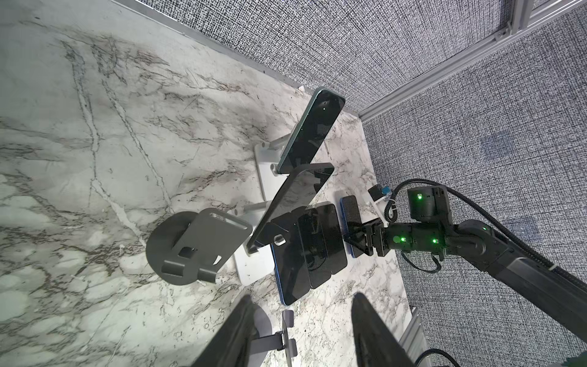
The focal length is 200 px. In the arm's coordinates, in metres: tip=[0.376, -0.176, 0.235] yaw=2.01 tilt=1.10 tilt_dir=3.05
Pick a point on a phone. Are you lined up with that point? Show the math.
Phone: at (327, 103)
Spot straight below the gripper: (162, 294)
Gap right in the image ≈ 0.118 m
Gap up in the image ≈ 0.240 m
Image right, in the arm's axes = (cos(yaw), sin(yaw)) = (cos(2.01), sin(2.01)) = (-0.425, 0.905)
Image up, in the arm's axes = (-sin(yaw), cos(yaw)) = (-0.905, -0.425)
Move = gap right · image right + gap up · image up = 0.118 · (-0.425, 0.905) + 0.240 · (-0.905, -0.425) = (-0.267, 0.005) m
New position = tip + move = (0.376, -0.176) + (-0.267, 0.005) = (0.109, -0.171) m
Distance to move = √((-0.267)² + 0.005²) = 0.267 m
Lined up (within 0.02 m)? 0.267 ≥ 0.02, so no
